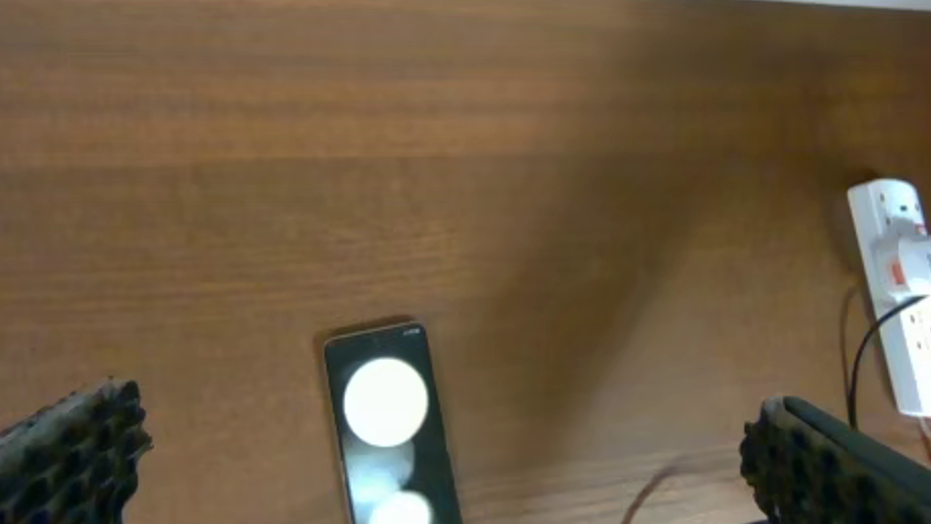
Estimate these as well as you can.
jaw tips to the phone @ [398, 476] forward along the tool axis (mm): 231
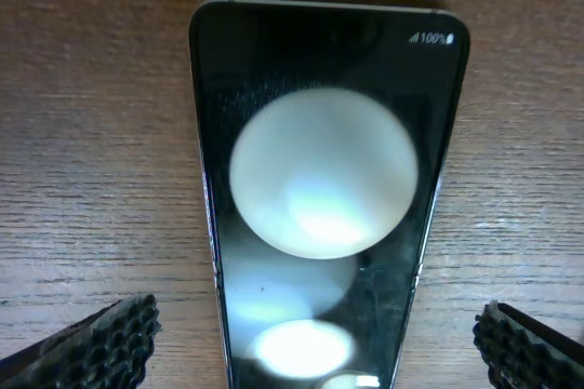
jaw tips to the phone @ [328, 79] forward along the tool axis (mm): 24
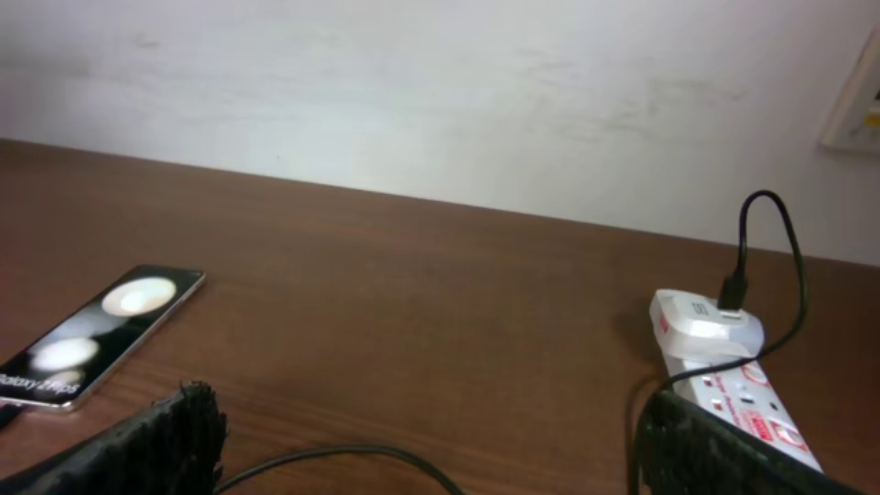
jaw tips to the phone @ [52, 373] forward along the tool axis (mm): 171
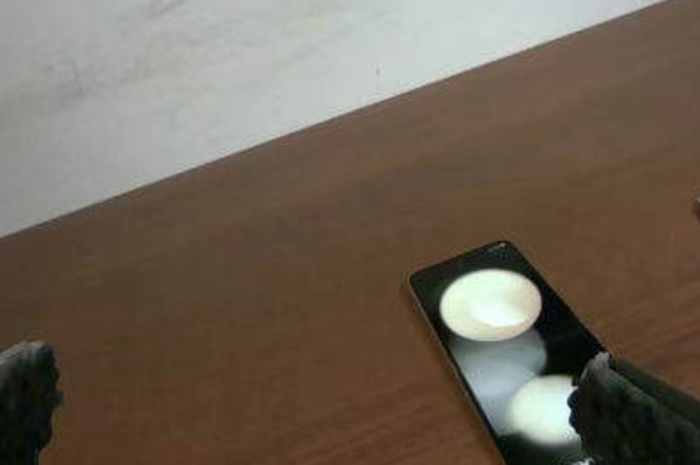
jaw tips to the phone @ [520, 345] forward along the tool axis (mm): 159
